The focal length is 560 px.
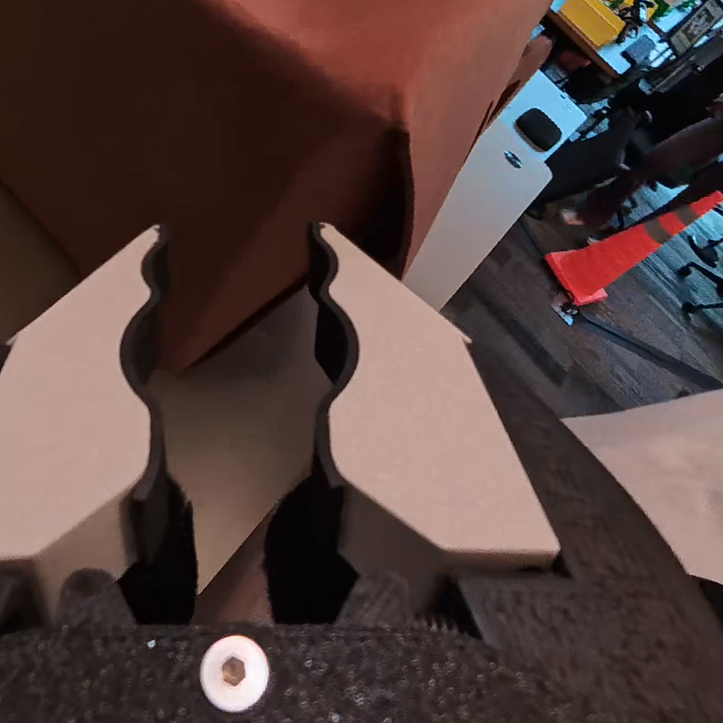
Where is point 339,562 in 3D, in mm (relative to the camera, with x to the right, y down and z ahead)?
(-20, 123, 385)

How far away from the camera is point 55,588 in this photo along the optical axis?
6.3 cm

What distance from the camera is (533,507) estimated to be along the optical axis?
7.7 centimetres

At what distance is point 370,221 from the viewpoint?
0.26 m

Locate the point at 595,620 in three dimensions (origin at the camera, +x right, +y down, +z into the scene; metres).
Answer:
(0.022, 0.025, 0.068)

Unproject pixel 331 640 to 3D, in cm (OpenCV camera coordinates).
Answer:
(-0.4, 2.5, 5.7)

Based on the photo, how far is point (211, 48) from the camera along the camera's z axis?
0.19 m

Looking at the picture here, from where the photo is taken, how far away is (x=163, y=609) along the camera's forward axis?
345 millimetres

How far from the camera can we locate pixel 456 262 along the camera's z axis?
0.69 meters

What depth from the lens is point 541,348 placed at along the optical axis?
268.0cm

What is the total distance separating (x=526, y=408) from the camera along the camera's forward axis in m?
0.09

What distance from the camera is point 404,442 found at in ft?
0.27
